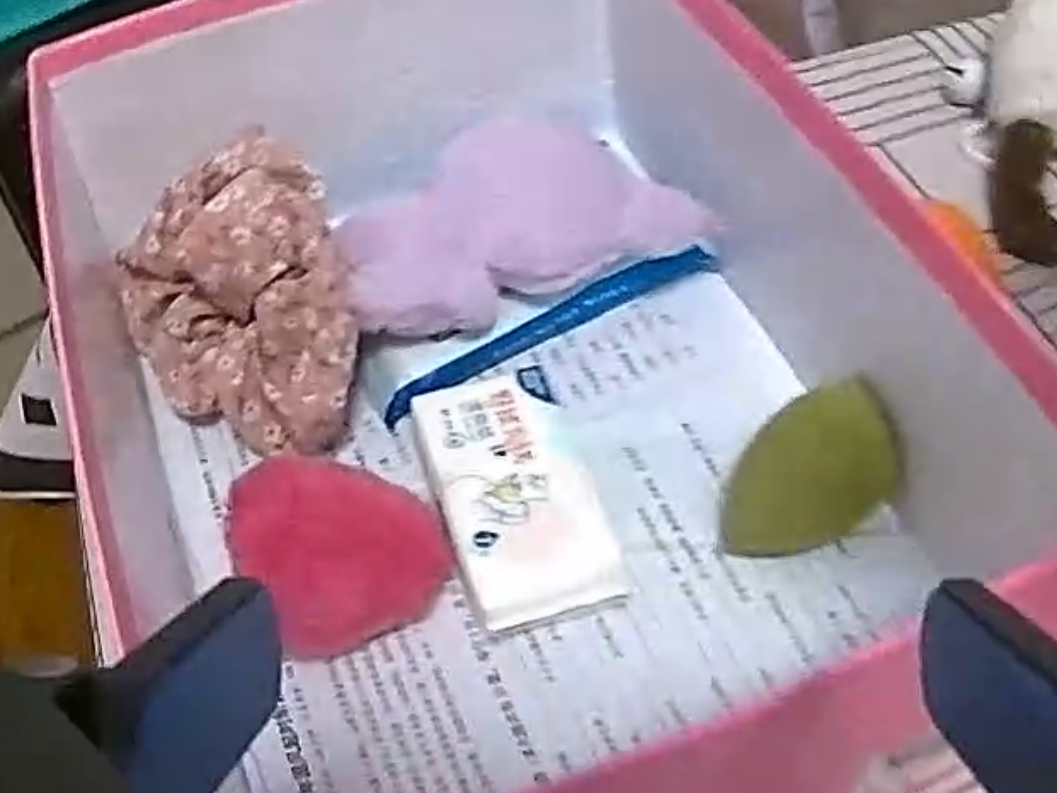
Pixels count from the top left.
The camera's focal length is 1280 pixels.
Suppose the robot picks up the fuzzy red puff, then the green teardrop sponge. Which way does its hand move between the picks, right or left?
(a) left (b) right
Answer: (b) right
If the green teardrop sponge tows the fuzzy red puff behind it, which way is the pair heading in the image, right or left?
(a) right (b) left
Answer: (a) right
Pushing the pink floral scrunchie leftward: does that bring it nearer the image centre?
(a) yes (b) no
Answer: (b) no
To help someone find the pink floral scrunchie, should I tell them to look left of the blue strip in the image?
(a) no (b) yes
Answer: (b) yes
